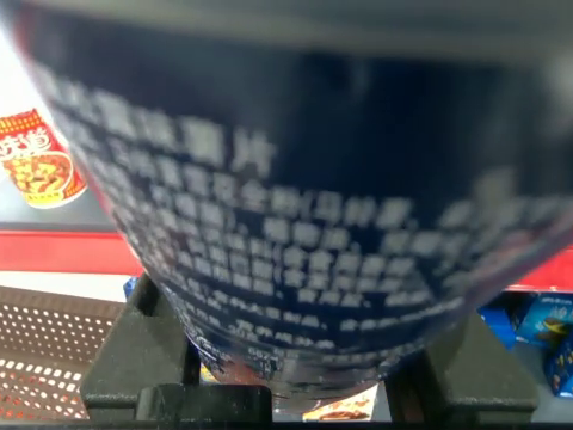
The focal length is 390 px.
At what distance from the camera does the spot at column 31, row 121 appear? 321 millimeters
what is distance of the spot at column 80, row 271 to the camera 370 millimeters
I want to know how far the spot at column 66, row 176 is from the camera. 370 millimeters
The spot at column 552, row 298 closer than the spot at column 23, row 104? no
